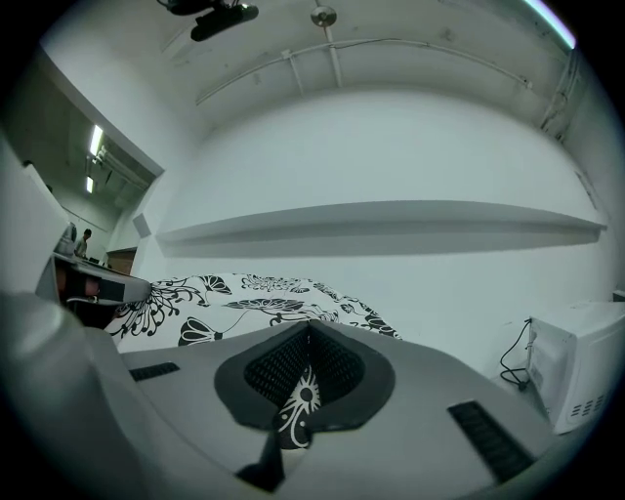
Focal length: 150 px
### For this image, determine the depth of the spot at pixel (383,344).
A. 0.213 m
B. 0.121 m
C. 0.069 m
C. 0.069 m

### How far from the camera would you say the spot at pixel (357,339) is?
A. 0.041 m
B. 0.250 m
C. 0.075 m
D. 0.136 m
C. 0.075 m

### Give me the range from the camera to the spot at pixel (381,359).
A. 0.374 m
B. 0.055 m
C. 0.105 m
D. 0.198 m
B. 0.055 m

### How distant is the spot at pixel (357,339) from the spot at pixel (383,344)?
0.015 m

